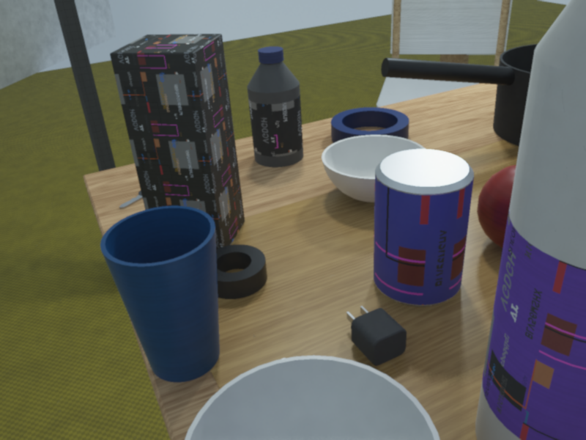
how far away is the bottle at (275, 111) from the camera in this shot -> 66.0 cm.
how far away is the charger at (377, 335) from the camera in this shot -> 38.8 cm.
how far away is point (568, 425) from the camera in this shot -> 26.9 cm.
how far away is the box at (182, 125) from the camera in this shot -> 46.6 cm.
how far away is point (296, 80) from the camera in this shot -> 66.9 cm.
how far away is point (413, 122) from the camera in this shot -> 80.3 cm.
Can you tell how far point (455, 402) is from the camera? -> 36.4 cm.
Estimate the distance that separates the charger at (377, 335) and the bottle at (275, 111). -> 35.4 cm.
